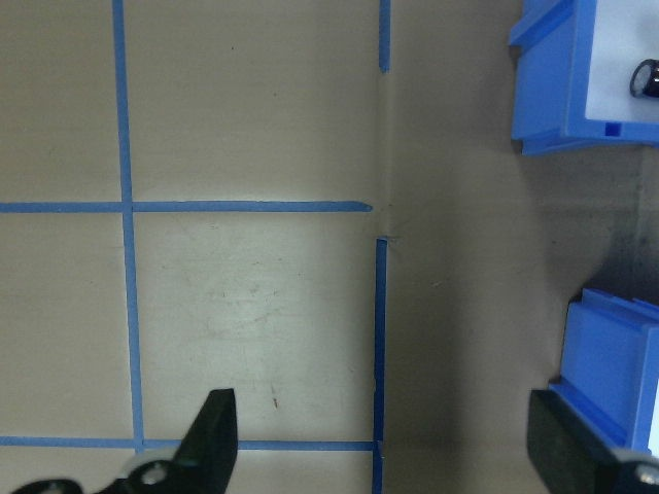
Operator: Checking: how far is the surface at x=607, y=19 from my camera right now, in mm? Leave out the unit.
Robot: 387
Operator: If I'm looking through this camera, how far away is the surface at x=509, y=205, in mm? Leave out the unit.
Robot: 427
Operator: Estimate the camera's range to the surface at x=15, y=53. [mm] Leave out the unit.
Robot: 424
Operator: What's the camera's distance to the surface at x=438, y=267, in mm? Leave out the unit.
Robot: 436
Operator: I want to know how far the surface at x=322, y=98 is from the camera. [mm] Leave out the unit.
Robot: 421
Operator: Roughly how far is the surface at x=438, y=267 from the surface at x=161, y=151 in the actual scene, in mm? Leave out the unit.
Robot: 273
Operator: What's the camera's distance to the surface at x=463, y=196, in mm? Leave out the unit.
Robot: 428
Operator: Estimate the camera's range to the surface at x=161, y=151. [mm] Leave out the unit.
Robot: 431
